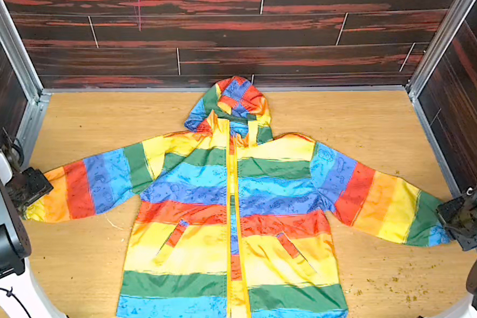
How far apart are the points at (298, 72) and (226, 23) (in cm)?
28.9
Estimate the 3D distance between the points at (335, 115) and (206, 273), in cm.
60.1
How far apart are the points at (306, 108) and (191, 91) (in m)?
0.350
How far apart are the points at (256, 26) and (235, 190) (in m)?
0.439
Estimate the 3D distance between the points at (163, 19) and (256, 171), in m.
0.470
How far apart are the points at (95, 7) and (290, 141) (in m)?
0.619
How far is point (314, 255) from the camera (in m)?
0.894
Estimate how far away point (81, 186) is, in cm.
101.6
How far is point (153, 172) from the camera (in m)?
1.033
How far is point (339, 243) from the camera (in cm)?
92.5
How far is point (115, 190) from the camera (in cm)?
100.5
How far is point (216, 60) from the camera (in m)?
1.166
